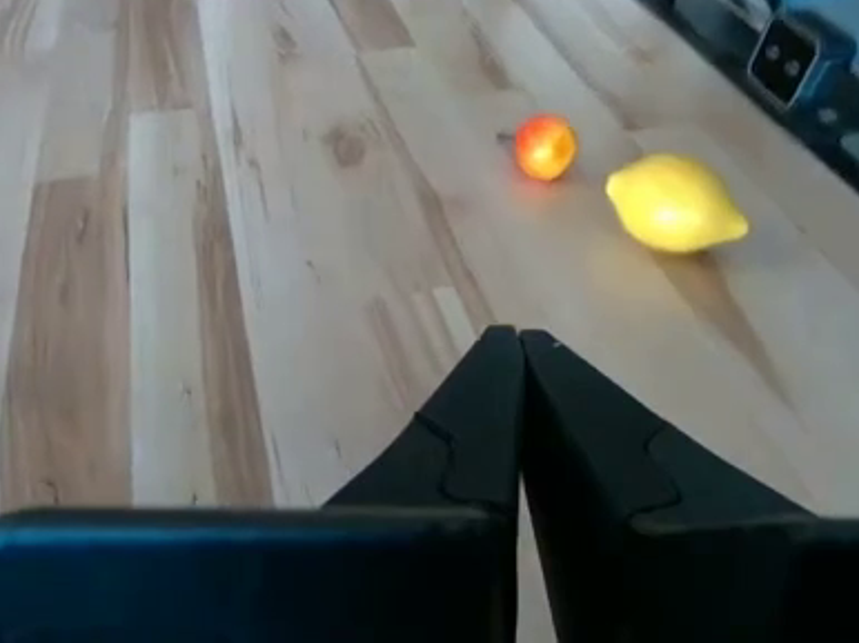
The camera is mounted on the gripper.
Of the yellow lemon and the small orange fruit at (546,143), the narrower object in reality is the small orange fruit.
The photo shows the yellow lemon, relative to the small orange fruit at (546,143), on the right.
